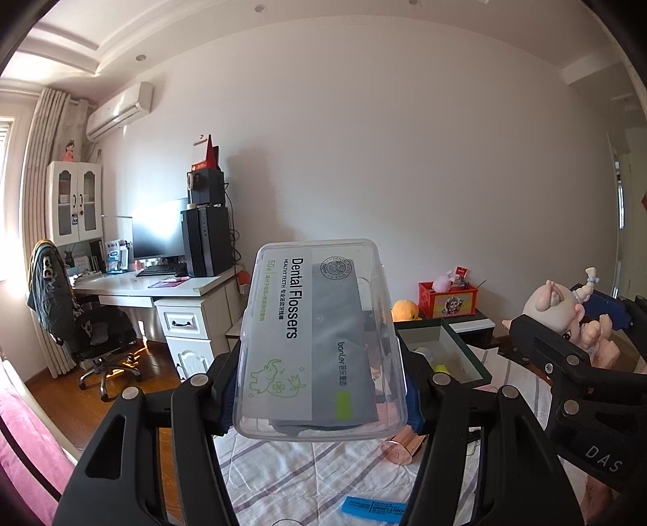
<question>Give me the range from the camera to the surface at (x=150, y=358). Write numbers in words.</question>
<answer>Five feet.</answer>
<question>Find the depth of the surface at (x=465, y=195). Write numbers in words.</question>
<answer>Four feet.</answer>
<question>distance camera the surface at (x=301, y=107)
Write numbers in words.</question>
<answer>Four feet.</answer>
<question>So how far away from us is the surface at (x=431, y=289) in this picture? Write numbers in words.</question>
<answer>Four feet.</answer>
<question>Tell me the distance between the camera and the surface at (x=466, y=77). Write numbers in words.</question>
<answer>Four feet.</answer>
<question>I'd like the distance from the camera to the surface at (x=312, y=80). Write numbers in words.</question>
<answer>Four feet.</answer>
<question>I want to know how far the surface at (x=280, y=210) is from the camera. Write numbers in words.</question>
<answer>Five feet.</answer>
